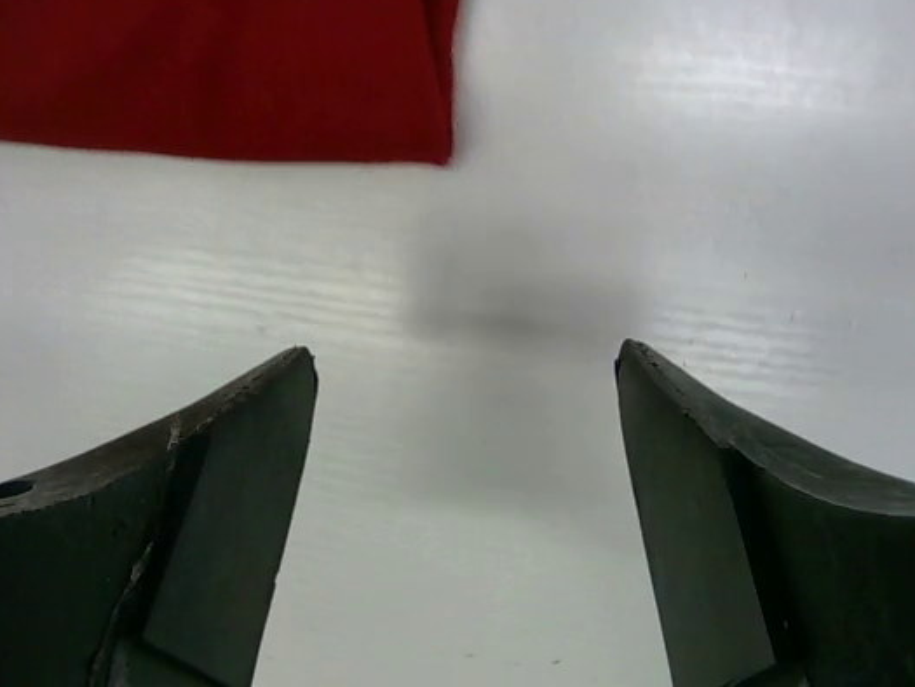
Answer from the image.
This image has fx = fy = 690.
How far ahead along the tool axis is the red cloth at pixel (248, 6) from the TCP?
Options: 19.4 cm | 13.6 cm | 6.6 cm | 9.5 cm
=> 9.5 cm
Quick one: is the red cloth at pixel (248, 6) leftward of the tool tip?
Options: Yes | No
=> Yes
